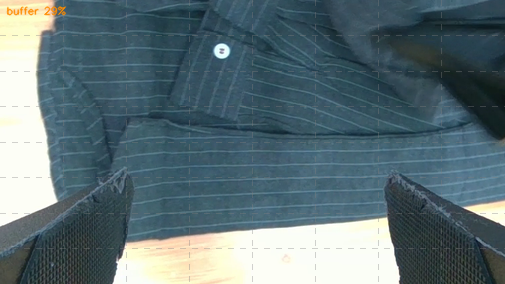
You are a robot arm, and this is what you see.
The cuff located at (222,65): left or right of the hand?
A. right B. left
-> B. left
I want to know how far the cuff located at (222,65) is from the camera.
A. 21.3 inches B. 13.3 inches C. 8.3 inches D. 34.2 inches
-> B. 13.3 inches
